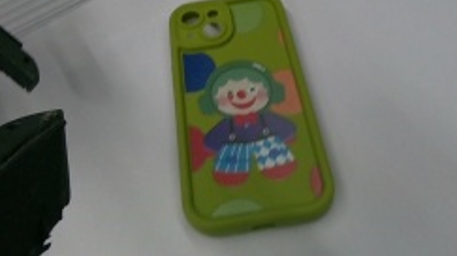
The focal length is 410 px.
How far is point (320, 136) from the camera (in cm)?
21.3
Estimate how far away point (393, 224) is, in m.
0.196
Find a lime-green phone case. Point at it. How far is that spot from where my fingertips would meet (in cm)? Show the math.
Where the fingertips would meet: pixel (257, 116), depth ≈ 11.2 cm
Lime-green phone case: pixel (256, 181), depth ≈ 20.4 cm
Ahead = object depth − fingertip depth = 20.4 − 11.2 = 9.2 cm
Right of the fingertips ≈ 0.7 cm
Down from the fingertips ≈ 3.8 cm
Distance = √(ahead² + right² + down²) = √(9.2² + 0.7² + 3.8²) = 10.0 cm
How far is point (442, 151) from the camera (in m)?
0.214
